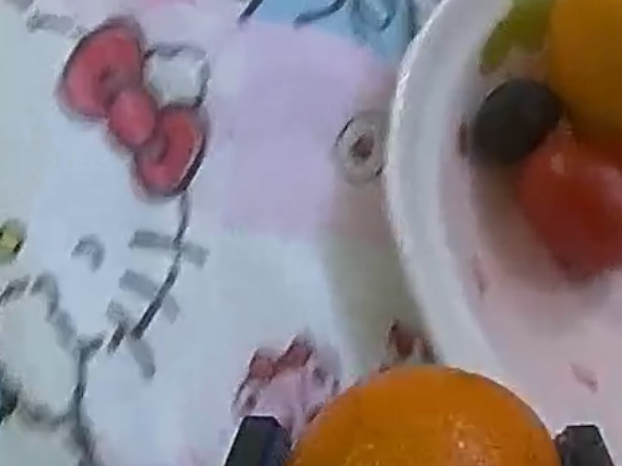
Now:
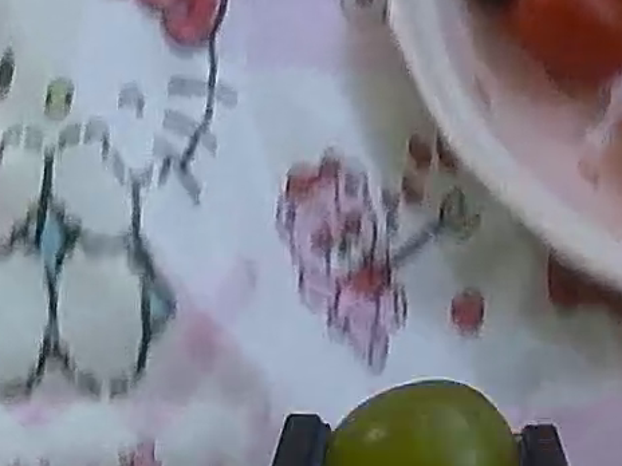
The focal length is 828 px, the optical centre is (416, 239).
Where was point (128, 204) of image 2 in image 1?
[72, 374]
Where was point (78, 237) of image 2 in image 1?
[16, 404]
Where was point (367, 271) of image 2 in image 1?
out of view
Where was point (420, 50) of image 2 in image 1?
[414, 231]
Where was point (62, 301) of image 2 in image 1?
out of view
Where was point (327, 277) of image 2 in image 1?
out of view
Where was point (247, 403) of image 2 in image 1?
out of view
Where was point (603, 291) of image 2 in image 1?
out of view
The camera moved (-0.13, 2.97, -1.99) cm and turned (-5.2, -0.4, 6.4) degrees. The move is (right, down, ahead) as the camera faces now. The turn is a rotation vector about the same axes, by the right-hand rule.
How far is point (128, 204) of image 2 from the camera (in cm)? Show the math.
Same point in image 1: (72, 374)
Lens distortion: too large to triangulate
Depth by eye ≈ 18.5 cm
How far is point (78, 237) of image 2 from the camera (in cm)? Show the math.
Same point in image 1: (16, 404)
Lens distortion: too large to triangulate
Depth by eye ≈ 18.2 cm
